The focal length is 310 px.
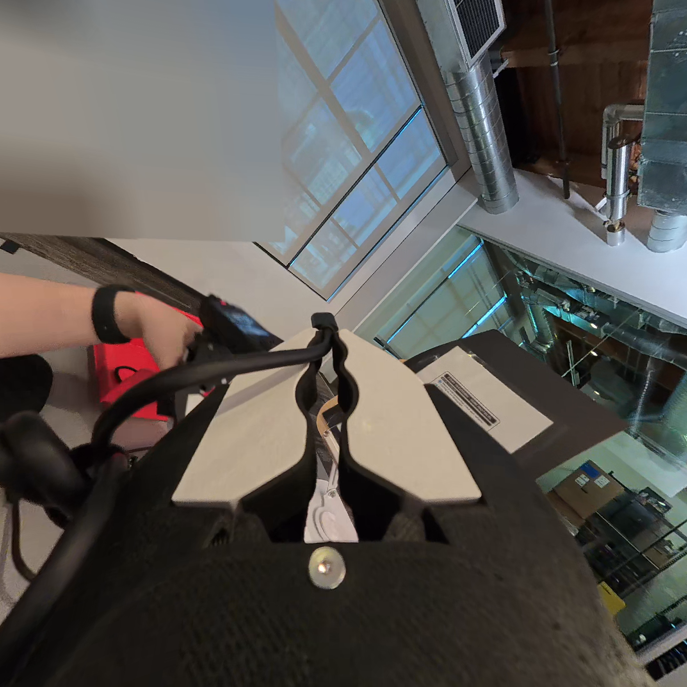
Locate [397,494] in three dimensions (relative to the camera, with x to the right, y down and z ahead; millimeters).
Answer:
(11, 31, 65)

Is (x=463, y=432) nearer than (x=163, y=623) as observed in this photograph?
No

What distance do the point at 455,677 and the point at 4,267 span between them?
76.0cm

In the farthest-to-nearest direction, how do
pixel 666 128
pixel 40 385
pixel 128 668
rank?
pixel 666 128, pixel 40 385, pixel 128 668

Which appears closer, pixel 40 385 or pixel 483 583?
pixel 483 583

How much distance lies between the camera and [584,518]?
469.8 cm

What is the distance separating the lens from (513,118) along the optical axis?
3153mm

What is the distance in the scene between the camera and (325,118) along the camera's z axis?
9.107 feet

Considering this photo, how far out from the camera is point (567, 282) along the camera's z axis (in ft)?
11.261

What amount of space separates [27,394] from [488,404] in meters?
0.638

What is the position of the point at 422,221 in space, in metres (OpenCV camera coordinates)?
(0.919, -1.430, 3.762)

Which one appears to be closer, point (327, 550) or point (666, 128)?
point (327, 550)

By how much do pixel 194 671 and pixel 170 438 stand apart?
4.8 centimetres

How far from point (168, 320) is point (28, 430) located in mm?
295

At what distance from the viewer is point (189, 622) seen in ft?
0.141

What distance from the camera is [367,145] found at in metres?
3.089

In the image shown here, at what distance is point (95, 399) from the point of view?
1.446 feet

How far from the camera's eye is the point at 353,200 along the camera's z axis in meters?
3.333

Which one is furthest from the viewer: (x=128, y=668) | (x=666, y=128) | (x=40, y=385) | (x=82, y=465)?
(x=666, y=128)

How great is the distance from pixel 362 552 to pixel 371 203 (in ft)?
12.279

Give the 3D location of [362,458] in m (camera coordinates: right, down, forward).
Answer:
(0.004, 0.027, 0.072)

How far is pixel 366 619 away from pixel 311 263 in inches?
141.89

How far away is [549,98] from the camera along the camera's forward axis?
2830 millimetres
